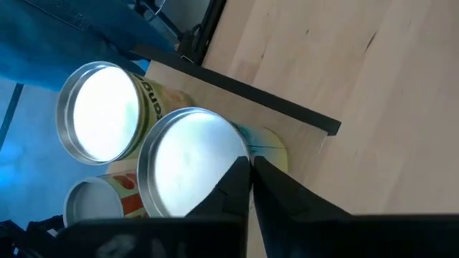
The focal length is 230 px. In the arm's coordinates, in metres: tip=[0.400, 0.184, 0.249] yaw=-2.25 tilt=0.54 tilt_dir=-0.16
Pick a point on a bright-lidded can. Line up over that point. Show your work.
Bright-lidded can: at (191, 161)
Where the gripper would land: (285, 157)
Gap right in the picture ~ -0.036 m
Gap up in the picture ~ 0.002 m
Picture right, in the arm's axes = (cos(yaw), sin(yaw)) = (cos(-2.25), sin(-2.25)) = (-0.628, -0.778)
Picture up, in the arm's axes = (-sin(yaw), cos(yaw)) = (0.778, -0.628)
Move = gap right * picture right + gap up * picture up = -0.036 * (-0.628, -0.778) + 0.002 * (0.778, -0.628) = (0.024, 0.027) m
Goal = tip + move = (0.400, 0.184) + (0.024, 0.027) = (0.424, 0.211) m
Distance to move = sqrt(0.024**2 + 0.027**2) = 0.036 m
Lined up before the move (within 0.02 m)? 0.036 >= 0.02, so no
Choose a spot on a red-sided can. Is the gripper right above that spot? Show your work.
Red-sided can: at (94, 201)
Where the gripper would land: (285, 157)
Gap right in the picture ~ -0.156 m
Gap up in the picture ~ -0.037 m
Picture right, in the arm's axes = (cos(yaw), sin(yaw)) = (cos(-2.25), sin(-2.25)) = (-0.628, -0.778)
Picture up, in the arm's axes = (-sin(yaw), cos(yaw)) = (0.778, -0.628)
Move = gap right * picture right + gap up * picture up = -0.156 * (-0.628, -0.778) + (-0.037) * (0.778, -0.628) = (0.069, 0.145) m
Goal = tip + move = (0.400, 0.184) + (0.069, 0.145) = (0.469, 0.329) m
Distance to move = sqrt(0.069**2 + 0.145**2) = 0.161 m
Lined up (within 0.02 m)? 0.161 >= 0.02, so no
